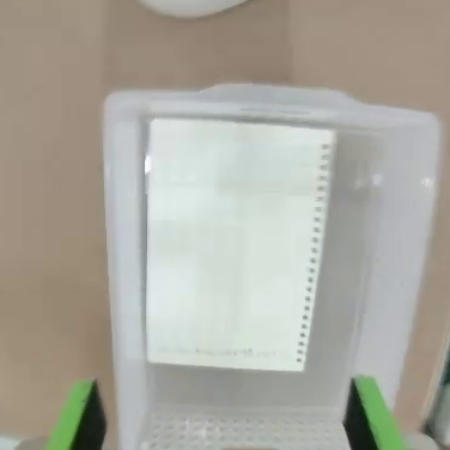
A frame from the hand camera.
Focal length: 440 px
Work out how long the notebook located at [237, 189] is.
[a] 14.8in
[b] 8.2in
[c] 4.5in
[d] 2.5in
b

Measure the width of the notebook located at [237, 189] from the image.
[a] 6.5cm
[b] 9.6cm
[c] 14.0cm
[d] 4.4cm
c

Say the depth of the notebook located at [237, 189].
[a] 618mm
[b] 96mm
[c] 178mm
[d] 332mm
d

